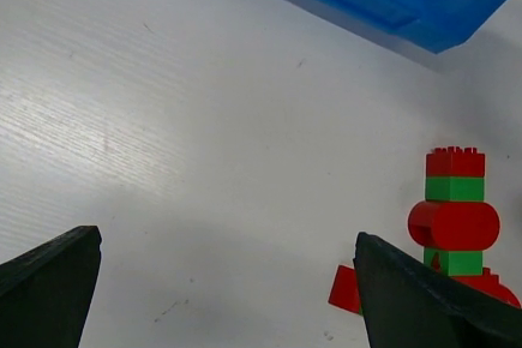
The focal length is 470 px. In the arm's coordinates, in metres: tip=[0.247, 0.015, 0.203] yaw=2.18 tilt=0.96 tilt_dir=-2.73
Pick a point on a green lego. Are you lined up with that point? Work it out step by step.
Green lego: at (439, 189)
Where the gripper would land, going straight down: (162, 223)
Offset right in the picture ≈ 0.213 m
Offset up in the picture ≈ 0.029 m
Picture right, in the arm's axes = (cos(yaw), sin(yaw)) = (cos(2.18), sin(2.18)) = (-0.572, 0.820)
Picture up, in the arm's axes = (-sin(yaw), cos(yaw)) = (-0.820, -0.572)
Move = offset right × picture right + offset up × picture up = 0.213 × (-0.572, 0.820) + 0.029 × (-0.820, -0.572) = (-0.146, 0.158) m
Goal = tip + move = (0.247, 0.015) + (-0.146, 0.158) = (0.101, 0.173) m
Length of the move = √((-0.146)² + 0.158²) = 0.215 m
Lined up (within 0.02 m)? 0.215 ≥ 0.02, so no
